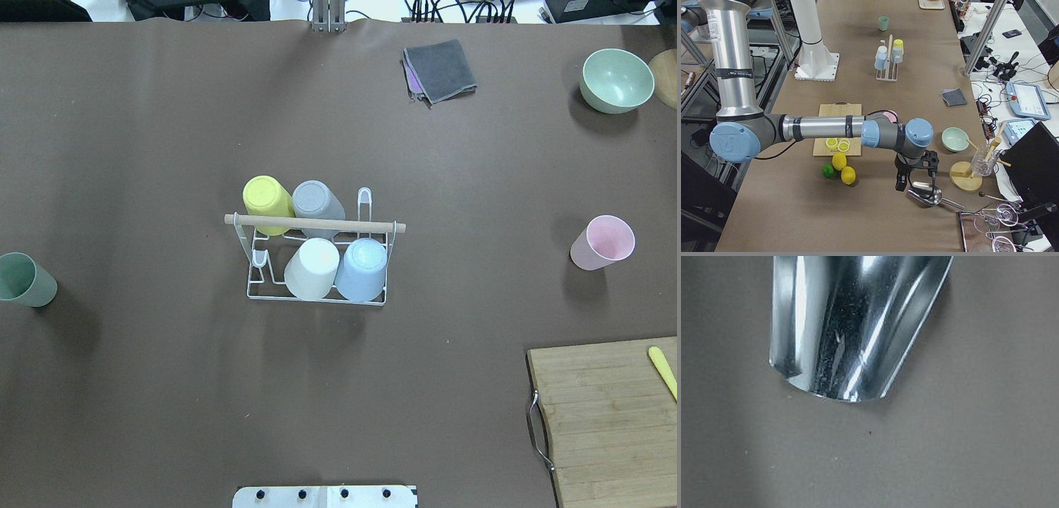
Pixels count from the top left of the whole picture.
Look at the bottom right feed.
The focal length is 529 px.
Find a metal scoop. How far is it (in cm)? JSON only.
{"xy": [862, 279], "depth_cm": 29.0}
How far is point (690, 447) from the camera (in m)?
0.33
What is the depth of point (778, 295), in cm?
29.8
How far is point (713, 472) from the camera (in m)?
0.33
